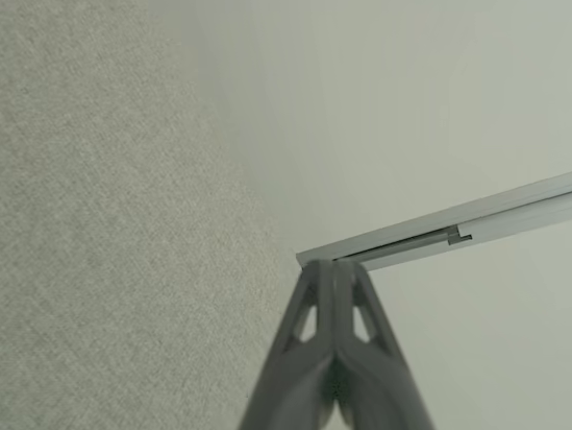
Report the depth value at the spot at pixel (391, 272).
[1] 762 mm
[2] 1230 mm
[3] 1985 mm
1
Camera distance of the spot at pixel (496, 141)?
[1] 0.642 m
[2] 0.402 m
1
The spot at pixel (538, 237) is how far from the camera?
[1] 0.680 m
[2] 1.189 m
1
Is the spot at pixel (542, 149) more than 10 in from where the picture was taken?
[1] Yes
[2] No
1
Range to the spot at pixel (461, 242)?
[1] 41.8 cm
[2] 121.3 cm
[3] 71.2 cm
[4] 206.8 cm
3
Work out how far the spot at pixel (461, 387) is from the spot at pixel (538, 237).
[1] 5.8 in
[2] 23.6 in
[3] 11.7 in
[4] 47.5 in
3
